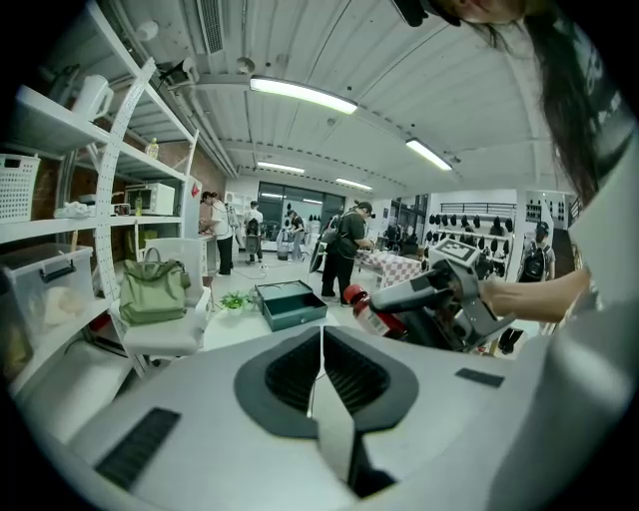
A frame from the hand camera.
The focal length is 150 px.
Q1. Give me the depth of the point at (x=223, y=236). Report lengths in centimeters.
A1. In this image, the depth of the point at (x=223, y=236) is roughly 229.5 centimeters.

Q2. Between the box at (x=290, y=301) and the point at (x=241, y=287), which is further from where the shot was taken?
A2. Depth comparison of the point at (x=241, y=287) and the box at (x=290, y=301): the farther is the point at (x=241, y=287).

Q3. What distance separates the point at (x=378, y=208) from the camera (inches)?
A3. The point at (x=378, y=208) lies at roughly 181.5 inches from the camera.

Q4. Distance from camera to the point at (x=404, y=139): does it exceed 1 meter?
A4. yes

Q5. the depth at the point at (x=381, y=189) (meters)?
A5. From where the picture was taken, the point at (x=381, y=189) is about 4.350 meters away.

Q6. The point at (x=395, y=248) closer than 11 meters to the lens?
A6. yes

